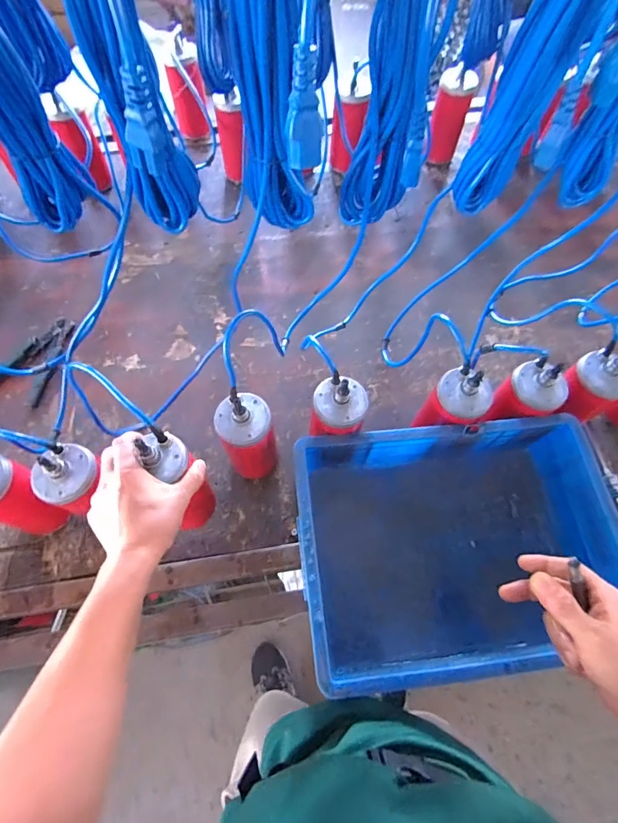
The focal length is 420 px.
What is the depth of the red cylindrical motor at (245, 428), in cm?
62.0
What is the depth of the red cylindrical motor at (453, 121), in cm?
93.1
